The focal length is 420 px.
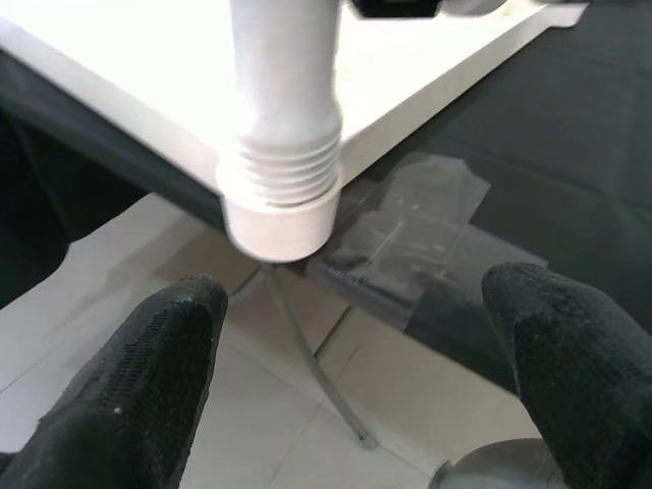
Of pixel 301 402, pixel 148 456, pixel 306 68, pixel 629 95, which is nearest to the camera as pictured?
pixel 148 456

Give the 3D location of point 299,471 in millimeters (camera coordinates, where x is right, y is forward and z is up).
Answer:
(-63, 782, -430)

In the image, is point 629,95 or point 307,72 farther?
point 629,95

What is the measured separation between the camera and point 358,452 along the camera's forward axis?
81.0 centimetres

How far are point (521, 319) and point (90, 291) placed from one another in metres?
1.045

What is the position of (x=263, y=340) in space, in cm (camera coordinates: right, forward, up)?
(-15.1, 91.7, -21.6)

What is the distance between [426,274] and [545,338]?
0.158 meters

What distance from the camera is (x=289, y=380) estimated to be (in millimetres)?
874

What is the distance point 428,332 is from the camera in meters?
0.220

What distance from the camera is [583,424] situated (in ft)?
0.216

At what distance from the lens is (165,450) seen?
0.066 meters

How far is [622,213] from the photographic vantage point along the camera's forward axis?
0.931ft

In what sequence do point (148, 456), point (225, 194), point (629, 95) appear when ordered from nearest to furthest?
point (148, 456) < point (225, 194) < point (629, 95)

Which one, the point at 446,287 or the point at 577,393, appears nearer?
the point at 577,393

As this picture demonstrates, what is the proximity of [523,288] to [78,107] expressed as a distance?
0.328 metres

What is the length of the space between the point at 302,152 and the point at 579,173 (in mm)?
237

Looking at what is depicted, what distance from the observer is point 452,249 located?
0.247 metres

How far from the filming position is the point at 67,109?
0.300 m

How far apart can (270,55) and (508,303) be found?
0.369 ft

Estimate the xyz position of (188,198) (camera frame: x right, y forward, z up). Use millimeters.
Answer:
(-87, 254, 27)

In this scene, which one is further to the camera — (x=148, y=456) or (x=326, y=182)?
(x=326, y=182)

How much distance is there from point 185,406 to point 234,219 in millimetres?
155

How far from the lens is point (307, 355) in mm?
826
